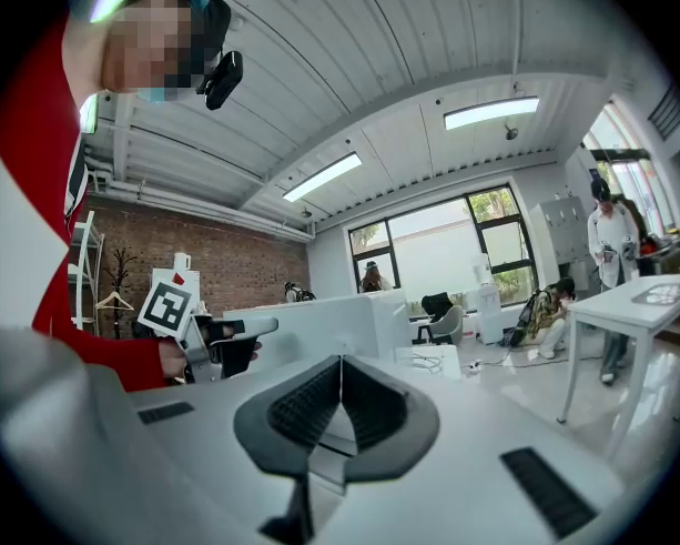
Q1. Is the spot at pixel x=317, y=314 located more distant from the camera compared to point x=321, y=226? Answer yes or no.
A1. No

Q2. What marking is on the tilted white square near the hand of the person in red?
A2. A black and white square marker code

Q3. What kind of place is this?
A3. An indoor workspace or lab

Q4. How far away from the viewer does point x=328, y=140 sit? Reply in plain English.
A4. Approximately 1.52 metres.

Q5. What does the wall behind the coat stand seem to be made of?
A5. It seems to be made of reddish-brown brick.

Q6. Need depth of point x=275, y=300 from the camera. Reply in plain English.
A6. I'd estimate 3.10 metres.

